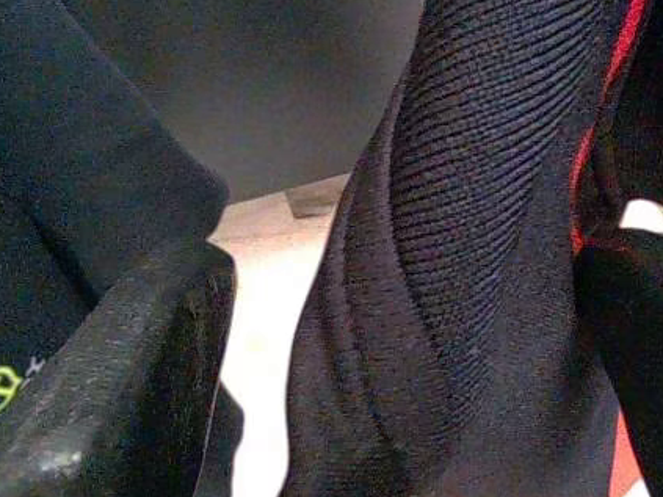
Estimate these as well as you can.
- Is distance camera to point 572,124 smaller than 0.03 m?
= No.
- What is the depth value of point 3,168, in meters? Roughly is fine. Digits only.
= 0.26
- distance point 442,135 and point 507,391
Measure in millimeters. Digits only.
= 44
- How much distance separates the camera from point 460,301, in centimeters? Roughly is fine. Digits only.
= 7
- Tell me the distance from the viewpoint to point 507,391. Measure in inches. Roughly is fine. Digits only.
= 4
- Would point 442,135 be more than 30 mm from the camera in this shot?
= Yes.
